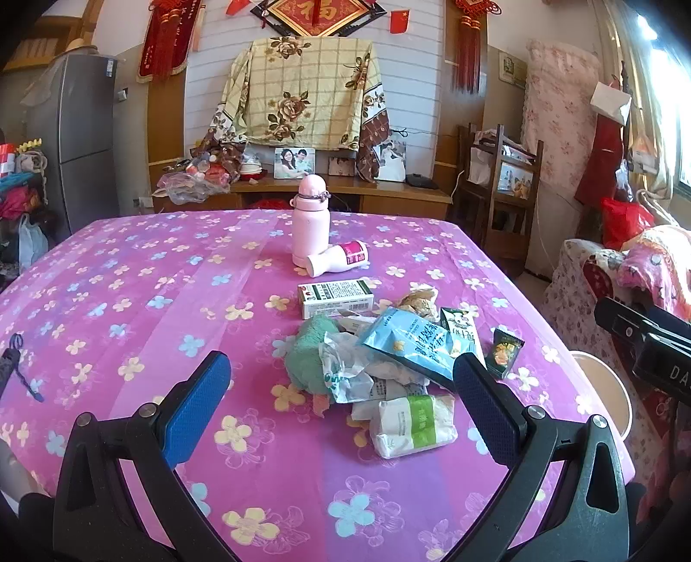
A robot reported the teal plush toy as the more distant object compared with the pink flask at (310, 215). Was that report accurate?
no
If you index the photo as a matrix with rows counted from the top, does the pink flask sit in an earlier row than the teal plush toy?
yes
